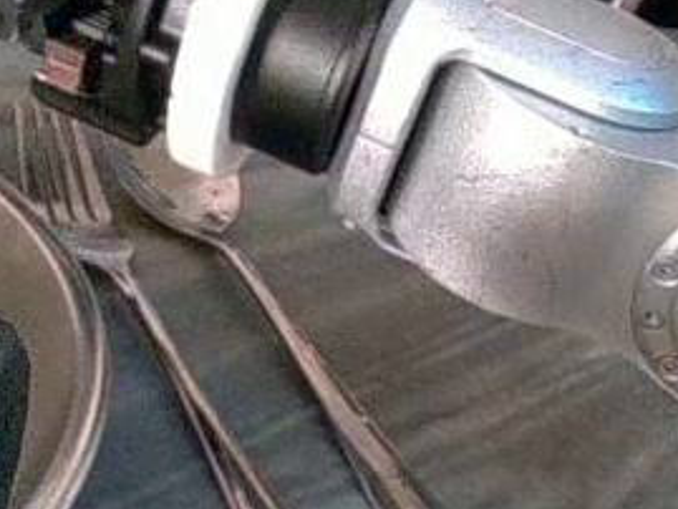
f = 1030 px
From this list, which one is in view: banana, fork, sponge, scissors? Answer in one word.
Fork

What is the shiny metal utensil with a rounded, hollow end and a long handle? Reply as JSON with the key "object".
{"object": "spoon"}

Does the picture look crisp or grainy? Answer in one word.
Grainy

Say the depth of the fork at pixel (x=195, y=399). Measure in cm. Answer in a sentence.
In this image, the depth of the fork at pixel (x=195, y=399) is roughly 23.7 cm.

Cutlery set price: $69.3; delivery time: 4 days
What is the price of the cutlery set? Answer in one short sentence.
The cutlery set costs $69.3.

